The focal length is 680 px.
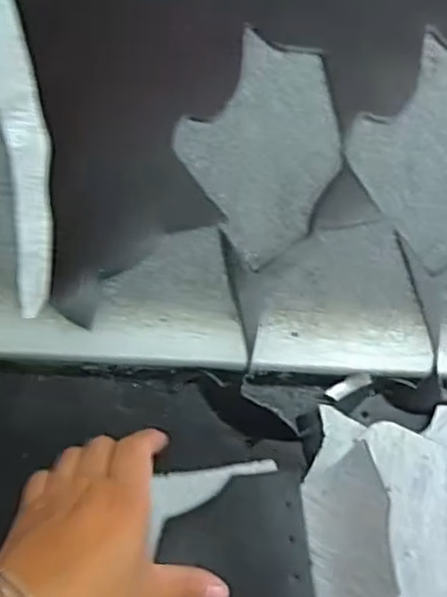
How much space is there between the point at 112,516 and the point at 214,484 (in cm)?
8.5

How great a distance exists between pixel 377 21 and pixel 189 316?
23.5 cm

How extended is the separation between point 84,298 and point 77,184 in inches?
2.97

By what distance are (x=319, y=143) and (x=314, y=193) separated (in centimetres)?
3.4

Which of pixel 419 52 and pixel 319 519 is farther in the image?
pixel 419 52

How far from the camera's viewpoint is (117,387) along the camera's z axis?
1.469 ft

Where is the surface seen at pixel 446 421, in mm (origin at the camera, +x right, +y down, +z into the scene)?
(144, 80, 429)

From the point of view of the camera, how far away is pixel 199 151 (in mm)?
449

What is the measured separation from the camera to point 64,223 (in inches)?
17.39

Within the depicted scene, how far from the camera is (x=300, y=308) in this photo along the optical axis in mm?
427

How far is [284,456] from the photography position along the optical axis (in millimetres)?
437

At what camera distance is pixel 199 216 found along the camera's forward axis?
44.1cm

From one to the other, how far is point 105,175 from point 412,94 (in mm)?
209

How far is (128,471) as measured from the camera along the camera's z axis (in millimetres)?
387

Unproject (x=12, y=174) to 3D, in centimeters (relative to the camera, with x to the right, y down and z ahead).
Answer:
(-13.5, -7.9, 44.5)

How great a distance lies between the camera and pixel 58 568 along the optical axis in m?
0.34

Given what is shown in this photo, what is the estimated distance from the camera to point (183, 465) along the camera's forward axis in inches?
17.21

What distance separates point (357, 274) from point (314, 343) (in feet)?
0.17

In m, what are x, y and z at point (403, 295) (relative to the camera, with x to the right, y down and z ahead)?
(0.114, -0.001, 0.427)
